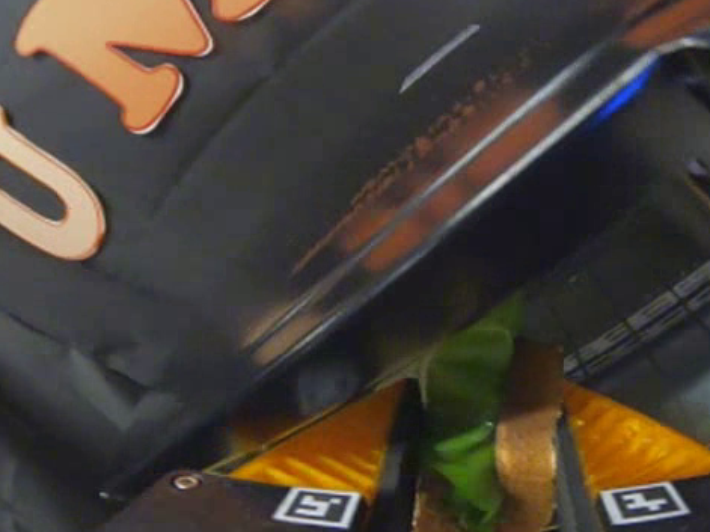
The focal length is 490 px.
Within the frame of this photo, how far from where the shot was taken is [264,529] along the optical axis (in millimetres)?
66

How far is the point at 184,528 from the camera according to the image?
65 mm

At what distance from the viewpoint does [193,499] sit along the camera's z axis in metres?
0.074

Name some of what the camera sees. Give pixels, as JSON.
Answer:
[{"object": "dark cloth wall", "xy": [0, 303]}, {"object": "toaster oven", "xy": [709, 152]}, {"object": "wire rack", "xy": [694, 341]}, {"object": "sandwich", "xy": [490, 424]}]

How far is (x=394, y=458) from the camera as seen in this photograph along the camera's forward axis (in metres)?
0.096

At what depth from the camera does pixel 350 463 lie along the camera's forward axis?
96 mm

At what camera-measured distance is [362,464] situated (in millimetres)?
94

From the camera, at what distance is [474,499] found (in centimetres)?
10.4

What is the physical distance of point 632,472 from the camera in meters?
0.076
